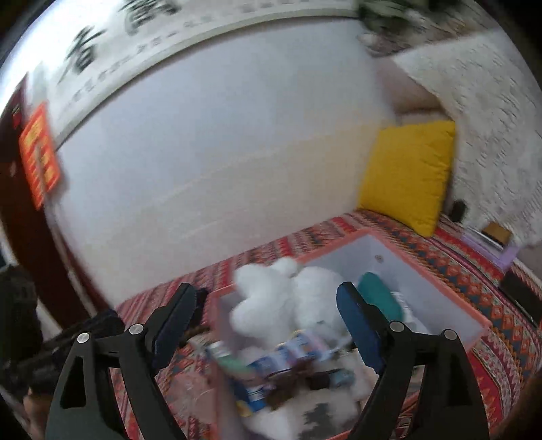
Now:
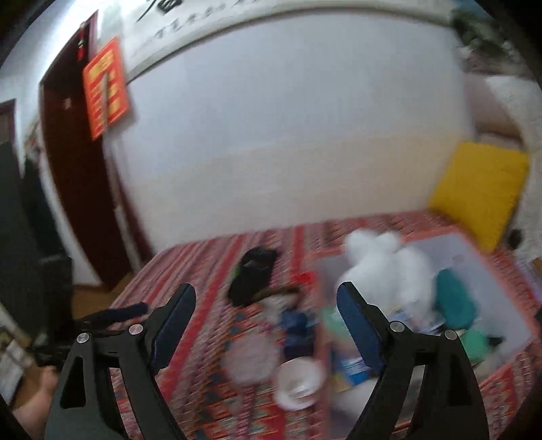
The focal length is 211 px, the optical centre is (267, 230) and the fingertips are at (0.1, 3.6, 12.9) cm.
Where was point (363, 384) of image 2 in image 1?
[263, 410]
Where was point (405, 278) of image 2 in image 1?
[302, 301]
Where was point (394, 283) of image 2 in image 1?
[288, 309]
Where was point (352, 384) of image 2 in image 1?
[253, 410]
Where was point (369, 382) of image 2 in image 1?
[267, 409]
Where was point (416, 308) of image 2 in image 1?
[319, 329]
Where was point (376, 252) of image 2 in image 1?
[267, 282]
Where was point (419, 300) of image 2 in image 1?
[323, 319]
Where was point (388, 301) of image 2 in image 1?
[282, 328]
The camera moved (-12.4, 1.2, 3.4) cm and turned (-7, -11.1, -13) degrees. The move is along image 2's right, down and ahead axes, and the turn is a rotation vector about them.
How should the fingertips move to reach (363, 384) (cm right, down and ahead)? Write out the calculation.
In image 1: (263, 410)
Lens distortion: too large to triangulate
Depth by eye ≈ 18.1 cm
Right of the camera ≈ 11.6 cm
Down from the camera ≈ 18.5 cm
Offset = (right, down, depth) − fingertips = (11.6, 18.5, 18.1) − (0.1, 3.6, 12.9) = (11.5, 14.9, 5.2) cm
Would closing now pinch that exact spot? no
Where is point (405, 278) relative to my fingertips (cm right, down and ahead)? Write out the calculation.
In image 1: (302, 301)
Lens distortion: too large to triangulate
Depth by eye ≈ 26.6 cm
Right of the camera ≈ 21.1 cm
Down from the camera ≈ 7.4 cm
Offset = (right, down, depth) − fingertips = (21.1, 7.4, 26.6) − (0.1, 3.6, 12.9) = (21.0, 3.8, 13.7) cm
Would closing now pinch that exact spot? no
